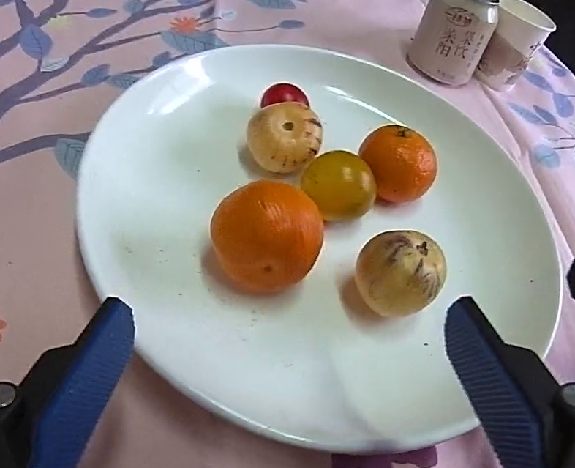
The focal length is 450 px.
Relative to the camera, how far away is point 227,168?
246 millimetres

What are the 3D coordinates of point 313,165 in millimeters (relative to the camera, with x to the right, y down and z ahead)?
(13, -33, 218)

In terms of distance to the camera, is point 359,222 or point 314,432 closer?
point 314,432

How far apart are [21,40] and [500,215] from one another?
0.369 meters

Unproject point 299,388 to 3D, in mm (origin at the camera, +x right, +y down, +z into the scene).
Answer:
(5, 63, 177)

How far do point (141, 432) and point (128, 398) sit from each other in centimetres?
1.5

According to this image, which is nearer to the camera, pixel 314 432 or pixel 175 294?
pixel 314 432

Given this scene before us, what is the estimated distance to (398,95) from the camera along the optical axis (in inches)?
11.80

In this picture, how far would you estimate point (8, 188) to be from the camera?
208mm

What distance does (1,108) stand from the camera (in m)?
0.239

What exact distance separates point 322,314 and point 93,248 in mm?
105

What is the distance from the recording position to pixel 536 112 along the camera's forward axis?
0.385 m

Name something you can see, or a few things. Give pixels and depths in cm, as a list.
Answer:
- white plate (164, 157): 23.1 cm
- paper cup (519, 40): 34.8 cm
- pink drink can (453, 29): 33.6 cm
- yellow-green fruit (337, 185): 21.4 cm

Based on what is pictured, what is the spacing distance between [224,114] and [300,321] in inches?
5.36

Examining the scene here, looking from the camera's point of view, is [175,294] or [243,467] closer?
[243,467]

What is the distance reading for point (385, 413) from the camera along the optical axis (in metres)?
0.173

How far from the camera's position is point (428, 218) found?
0.847 ft

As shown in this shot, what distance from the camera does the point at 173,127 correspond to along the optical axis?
0.791 feet
